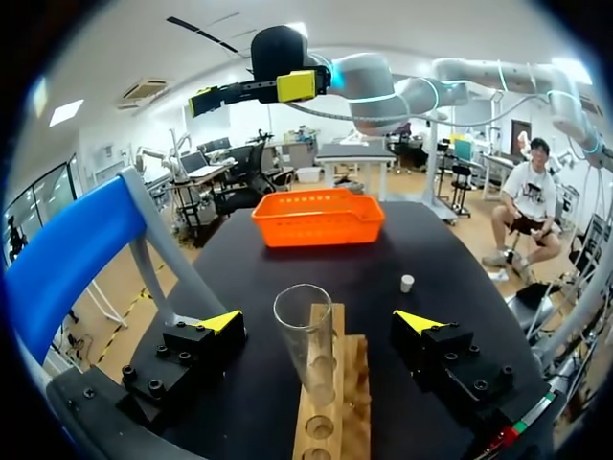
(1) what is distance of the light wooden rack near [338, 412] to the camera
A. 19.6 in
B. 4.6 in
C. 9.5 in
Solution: B
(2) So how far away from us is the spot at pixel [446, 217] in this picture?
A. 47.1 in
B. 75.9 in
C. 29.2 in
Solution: B
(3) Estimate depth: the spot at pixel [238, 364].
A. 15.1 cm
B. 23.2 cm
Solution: B
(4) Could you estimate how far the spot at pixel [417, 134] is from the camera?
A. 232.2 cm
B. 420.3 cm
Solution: B
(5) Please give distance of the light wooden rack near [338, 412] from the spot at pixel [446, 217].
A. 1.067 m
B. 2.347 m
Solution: B
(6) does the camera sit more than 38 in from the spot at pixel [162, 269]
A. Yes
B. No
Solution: A
